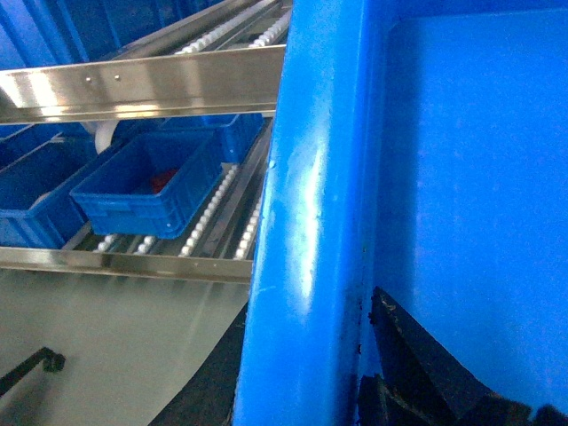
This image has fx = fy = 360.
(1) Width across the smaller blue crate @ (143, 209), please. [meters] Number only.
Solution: 0.47
